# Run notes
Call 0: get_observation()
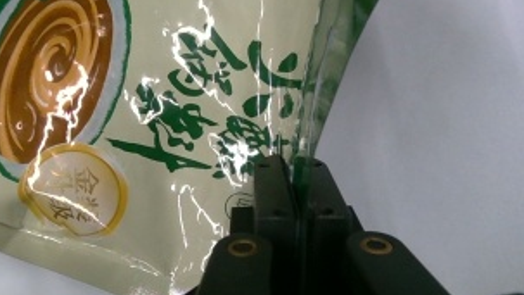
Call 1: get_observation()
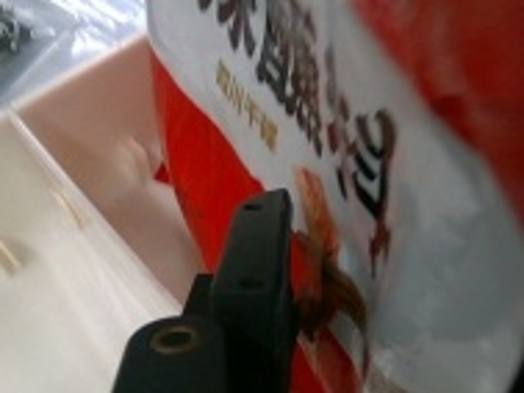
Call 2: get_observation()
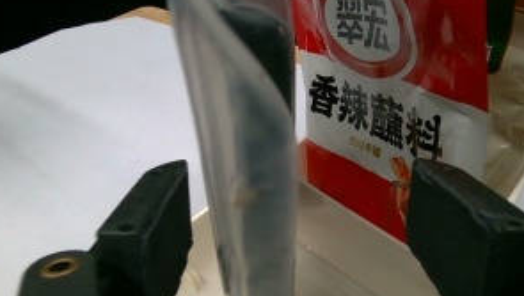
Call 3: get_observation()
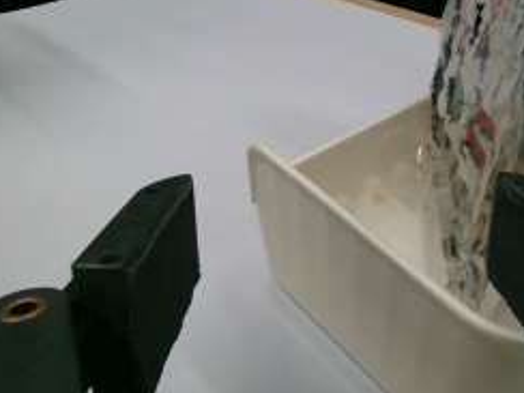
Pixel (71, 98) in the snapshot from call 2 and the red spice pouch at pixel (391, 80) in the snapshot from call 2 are 16.4 inches apart.
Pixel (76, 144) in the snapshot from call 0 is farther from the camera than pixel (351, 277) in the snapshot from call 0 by 1.6 inches.
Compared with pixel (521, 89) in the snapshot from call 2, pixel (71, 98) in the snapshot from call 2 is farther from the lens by 11.1 inches.
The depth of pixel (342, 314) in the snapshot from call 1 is 3.1 inches.
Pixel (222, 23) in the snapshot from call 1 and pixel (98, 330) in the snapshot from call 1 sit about 4.1 inches from each other.
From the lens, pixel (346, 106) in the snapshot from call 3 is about 14.7 inches away.
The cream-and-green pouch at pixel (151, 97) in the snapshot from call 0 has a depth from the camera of 4.4 inches.
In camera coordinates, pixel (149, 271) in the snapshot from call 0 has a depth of 4.5 inches.
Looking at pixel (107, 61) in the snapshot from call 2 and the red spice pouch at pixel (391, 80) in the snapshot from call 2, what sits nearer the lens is the red spice pouch at pixel (391, 80) in the snapshot from call 2.
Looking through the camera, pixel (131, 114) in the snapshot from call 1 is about 7.6 inches away.
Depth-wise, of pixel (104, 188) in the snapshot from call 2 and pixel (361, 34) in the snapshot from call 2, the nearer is pixel (361, 34) in the snapshot from call 2.
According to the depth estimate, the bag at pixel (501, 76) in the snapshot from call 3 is 5.5 inches from the camera.
